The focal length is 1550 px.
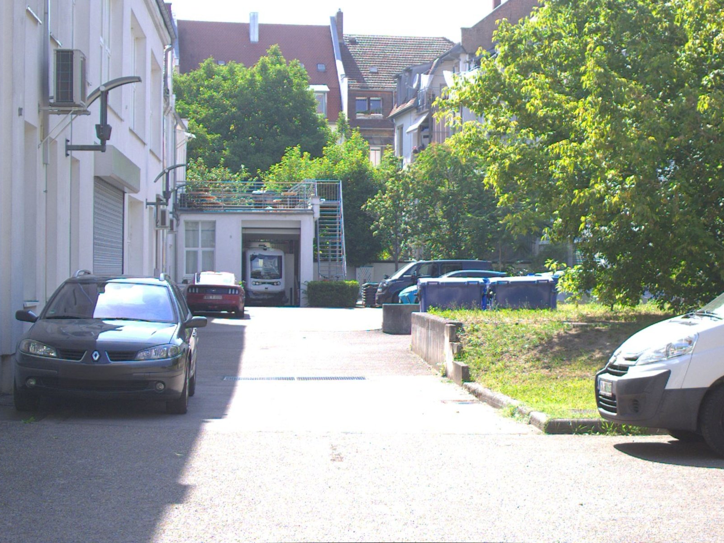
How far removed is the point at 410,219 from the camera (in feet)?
235

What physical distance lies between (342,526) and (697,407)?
4479 mm

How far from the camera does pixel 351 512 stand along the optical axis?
9.53 m

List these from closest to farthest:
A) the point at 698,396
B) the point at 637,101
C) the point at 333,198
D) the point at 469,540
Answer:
the point at 469,540
the point at 698,396
the point at 637,101
the point at 333,198

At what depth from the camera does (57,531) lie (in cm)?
873

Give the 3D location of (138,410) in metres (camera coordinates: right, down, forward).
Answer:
(-2.35, 1.45, 16.32)

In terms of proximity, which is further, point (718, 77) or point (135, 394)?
point (718, 77)

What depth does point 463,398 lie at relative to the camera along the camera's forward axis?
63.1ft

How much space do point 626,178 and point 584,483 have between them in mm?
10744

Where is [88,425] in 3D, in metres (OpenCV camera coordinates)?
(-2.58, 1.44, 14.67)

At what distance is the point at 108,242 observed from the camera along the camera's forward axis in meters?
28.2

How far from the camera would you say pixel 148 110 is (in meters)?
39.2

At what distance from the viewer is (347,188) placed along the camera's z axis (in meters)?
75.6

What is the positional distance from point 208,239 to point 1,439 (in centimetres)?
5157

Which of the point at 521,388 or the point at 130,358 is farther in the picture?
the point at 521,388

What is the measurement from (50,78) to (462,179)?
55.3 m

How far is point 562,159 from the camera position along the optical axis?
23.2m

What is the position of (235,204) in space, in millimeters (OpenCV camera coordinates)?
(-6165, -3242, 75486)

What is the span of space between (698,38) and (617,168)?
18.0ft

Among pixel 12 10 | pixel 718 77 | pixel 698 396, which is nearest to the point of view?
pixel 698 396

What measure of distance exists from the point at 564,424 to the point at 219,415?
356 centimetres

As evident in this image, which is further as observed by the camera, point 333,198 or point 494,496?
point 333,198

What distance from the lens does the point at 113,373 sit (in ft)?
50.4
